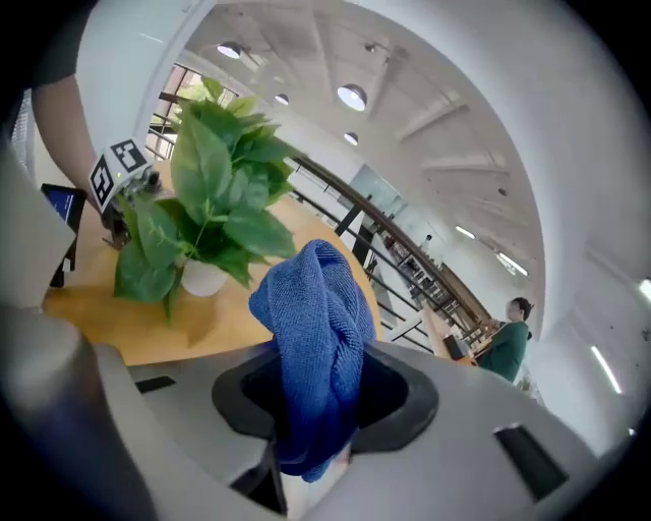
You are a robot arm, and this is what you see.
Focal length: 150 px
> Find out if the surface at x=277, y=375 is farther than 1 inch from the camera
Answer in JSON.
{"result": true}
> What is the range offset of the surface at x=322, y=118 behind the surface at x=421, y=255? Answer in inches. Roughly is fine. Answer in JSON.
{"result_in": 97}
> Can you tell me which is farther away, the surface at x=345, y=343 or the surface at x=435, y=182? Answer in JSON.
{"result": "surface at x=435, y=182"}
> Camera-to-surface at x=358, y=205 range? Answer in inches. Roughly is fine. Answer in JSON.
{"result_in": 38}
